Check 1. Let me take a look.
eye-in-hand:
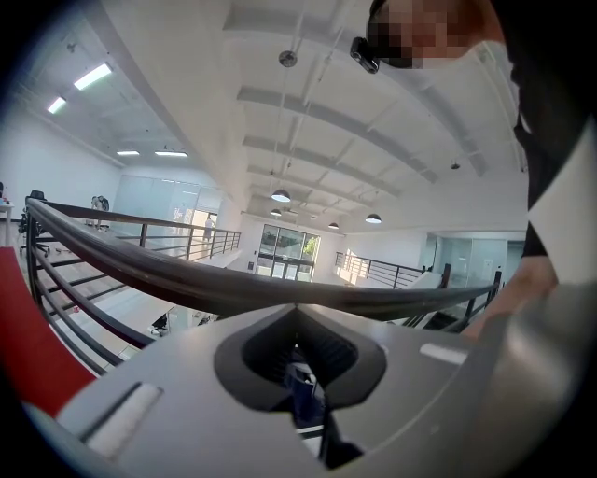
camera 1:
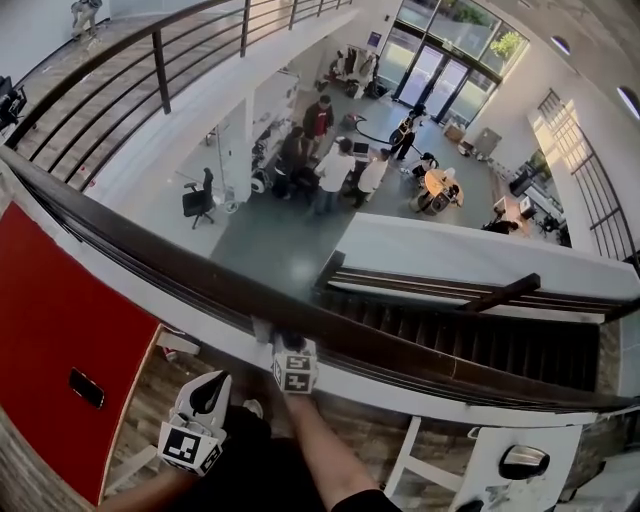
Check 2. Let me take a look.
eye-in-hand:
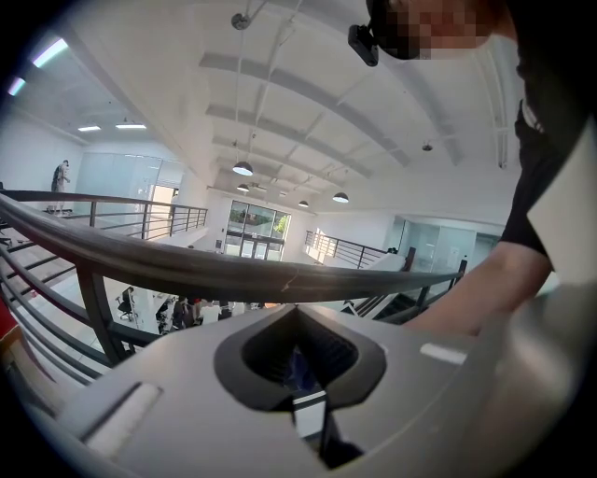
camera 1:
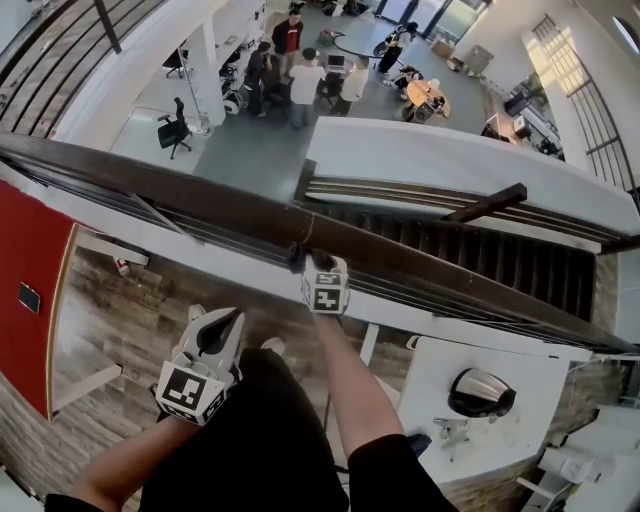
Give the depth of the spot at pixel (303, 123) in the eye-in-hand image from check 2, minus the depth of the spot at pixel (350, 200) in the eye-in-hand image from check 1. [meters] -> -2.34
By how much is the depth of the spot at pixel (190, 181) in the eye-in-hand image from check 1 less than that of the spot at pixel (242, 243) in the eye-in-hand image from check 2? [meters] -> 3.15
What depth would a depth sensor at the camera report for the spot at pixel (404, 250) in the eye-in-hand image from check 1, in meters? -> 4.19
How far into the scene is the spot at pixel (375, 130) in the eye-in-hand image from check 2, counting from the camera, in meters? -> 2.49
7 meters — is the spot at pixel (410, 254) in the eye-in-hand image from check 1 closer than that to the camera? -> yes
